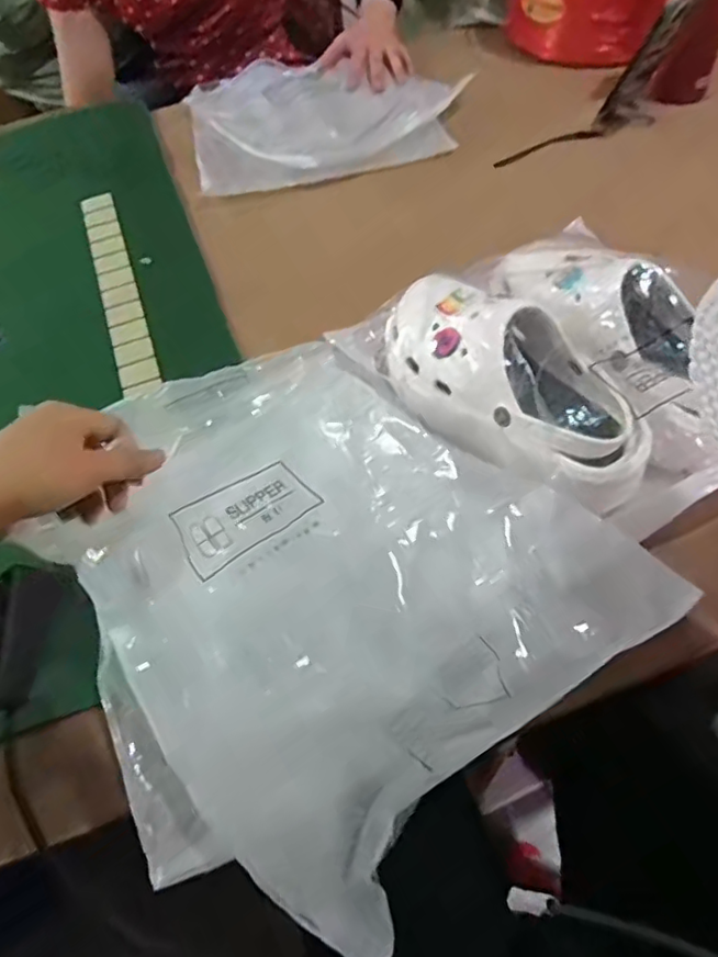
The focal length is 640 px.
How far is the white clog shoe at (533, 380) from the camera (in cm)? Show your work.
Edges: (387, 320), (651, 452)
True span across the view ≈ 23.8 cm
Span in pixels = sqrt((651 - 387)^2 + (452 - 320)^2) = 295 px
Distance = focal length * true span / span in pixels = 640 * 23.8 / 295 = 51.6 cm
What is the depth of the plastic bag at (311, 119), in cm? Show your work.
Edges: (191, 123), (472, 77)
True span across the view ≈ 38.7 cm
Span in pixels = sqrt((472 - 191)^2 + (123 - 77)^2) = 285 px
Distance = focal length * true span / span in pixels = 640 * 38.7 / 285 = 86.9 cm
